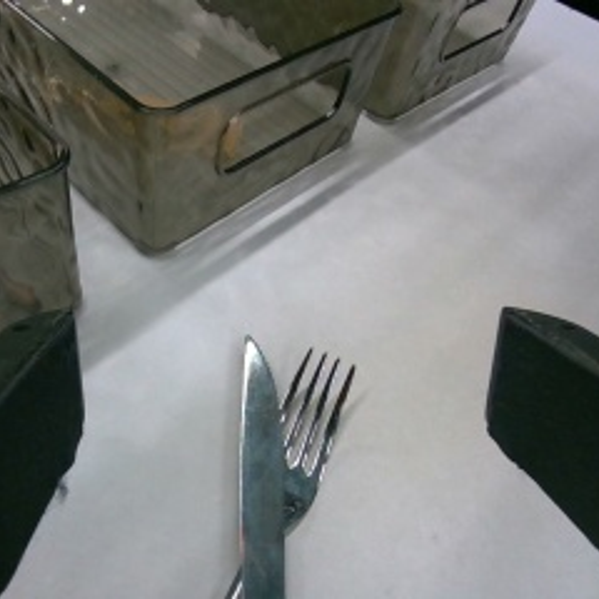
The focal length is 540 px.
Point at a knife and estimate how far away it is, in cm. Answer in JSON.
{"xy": [260, 410], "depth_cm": 20.2}
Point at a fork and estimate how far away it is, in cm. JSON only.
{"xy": [308, 450], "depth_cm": 19.8}
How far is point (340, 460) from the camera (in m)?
0.198
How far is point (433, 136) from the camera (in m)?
0.327
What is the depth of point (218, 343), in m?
0.221
